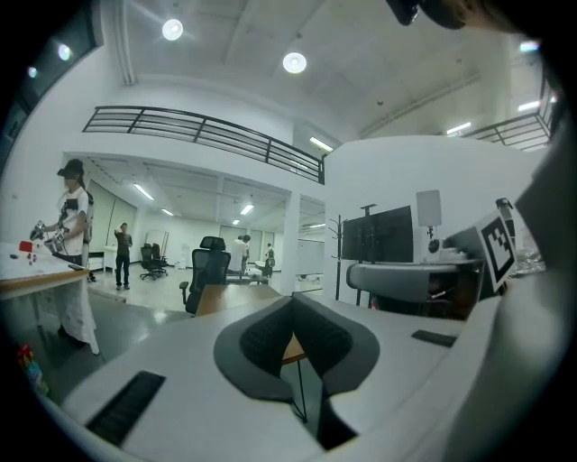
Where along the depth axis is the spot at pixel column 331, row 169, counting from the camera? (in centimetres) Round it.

about 323 centimetres

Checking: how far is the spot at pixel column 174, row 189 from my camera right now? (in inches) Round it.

about 118 inches

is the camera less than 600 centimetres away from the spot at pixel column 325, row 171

yes

